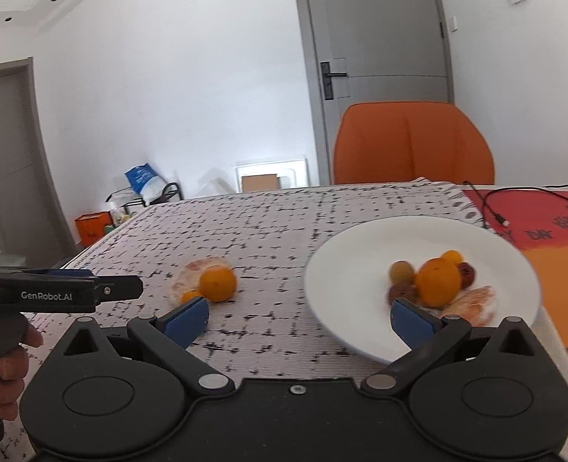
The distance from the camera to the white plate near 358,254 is 0.282 m.
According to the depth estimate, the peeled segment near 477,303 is 0.177 m from the camera.
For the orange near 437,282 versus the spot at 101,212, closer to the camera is the orange near 437,282.
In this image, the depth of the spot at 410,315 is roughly 0.103 m.
